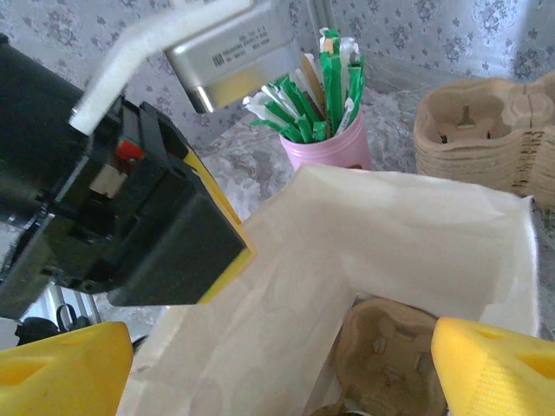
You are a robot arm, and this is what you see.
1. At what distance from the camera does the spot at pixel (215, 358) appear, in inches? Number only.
8.5
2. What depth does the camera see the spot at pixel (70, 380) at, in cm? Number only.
6.9
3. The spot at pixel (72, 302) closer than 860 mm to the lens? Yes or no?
yes
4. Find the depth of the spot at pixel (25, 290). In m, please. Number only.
0.104
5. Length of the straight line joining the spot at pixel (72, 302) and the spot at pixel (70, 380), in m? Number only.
0.598
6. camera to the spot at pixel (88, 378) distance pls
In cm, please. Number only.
7.5
